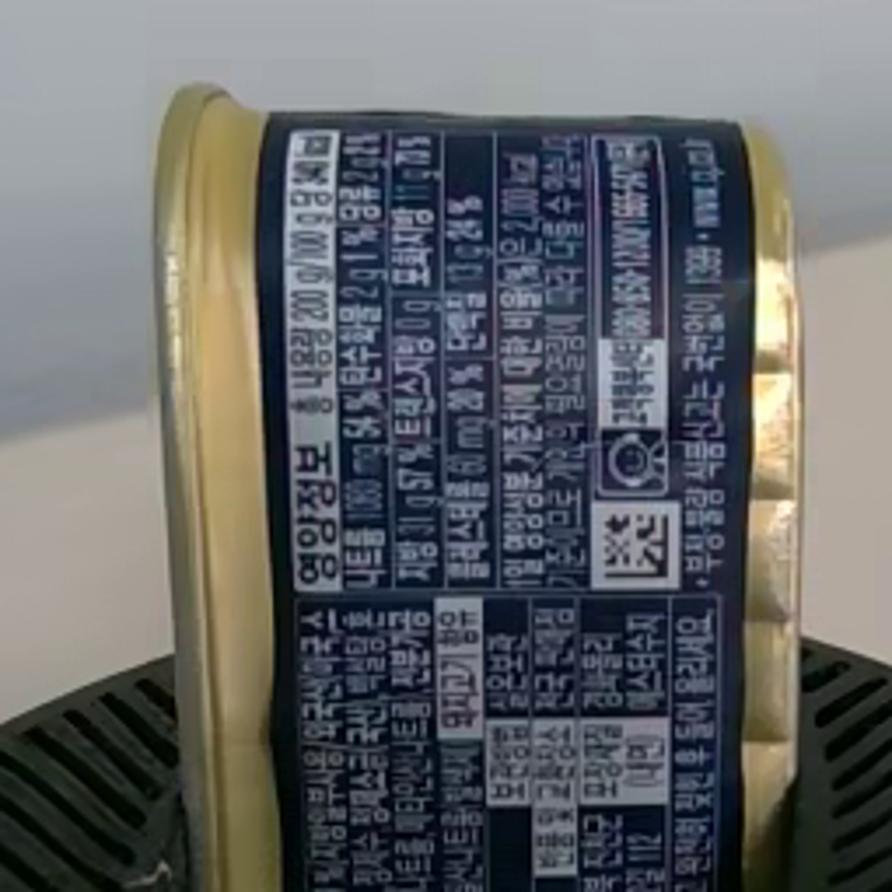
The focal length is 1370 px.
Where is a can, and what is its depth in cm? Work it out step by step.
Pixel: (480, 386)
Endpoints: (181, 641), (799, 610)
Apparent size = √((799 − 181)² + (641 − 610)²) = 619 px
Real size ≈ 4.7 cm
Depth = focal length × real size / apparent size = 1370 × 4.7 / 619 = 10.4 cm
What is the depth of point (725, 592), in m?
0.105
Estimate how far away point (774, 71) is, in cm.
43.8
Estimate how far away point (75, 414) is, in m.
0.377
